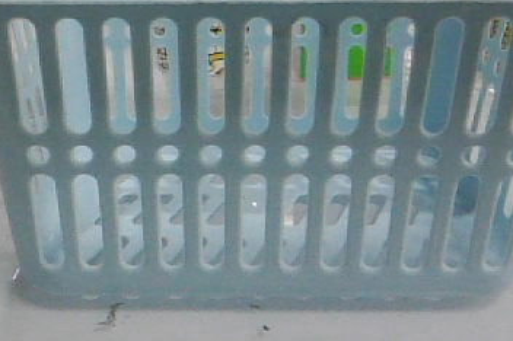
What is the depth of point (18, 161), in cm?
31.9
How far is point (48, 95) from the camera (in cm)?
30.2
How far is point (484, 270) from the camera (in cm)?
34.5
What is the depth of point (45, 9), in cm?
28.4
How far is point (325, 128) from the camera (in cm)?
30.8
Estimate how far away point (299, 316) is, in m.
0.355
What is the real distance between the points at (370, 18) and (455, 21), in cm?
3.4
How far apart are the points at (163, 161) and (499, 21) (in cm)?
15.1
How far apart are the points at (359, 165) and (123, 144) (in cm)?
10.4
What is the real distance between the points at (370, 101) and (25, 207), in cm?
16.3
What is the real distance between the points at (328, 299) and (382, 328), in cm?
3.1
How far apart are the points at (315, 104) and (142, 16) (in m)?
0.081
